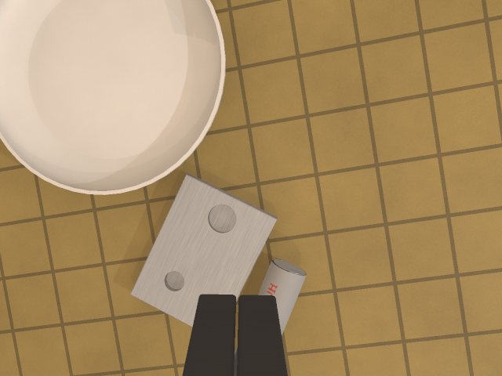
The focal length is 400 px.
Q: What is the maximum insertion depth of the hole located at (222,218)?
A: 0.4 centimeters
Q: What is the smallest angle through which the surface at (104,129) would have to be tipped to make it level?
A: 0°
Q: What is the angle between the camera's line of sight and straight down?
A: 7°
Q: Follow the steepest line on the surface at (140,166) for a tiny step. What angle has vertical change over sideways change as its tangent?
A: 20°
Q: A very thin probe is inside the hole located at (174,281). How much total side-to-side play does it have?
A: 1.2 centimeters
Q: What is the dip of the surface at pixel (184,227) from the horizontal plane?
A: 0°
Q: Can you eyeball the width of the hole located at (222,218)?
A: 1.7 centimeters
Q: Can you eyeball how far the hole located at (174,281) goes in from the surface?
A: 0.4 centimeters
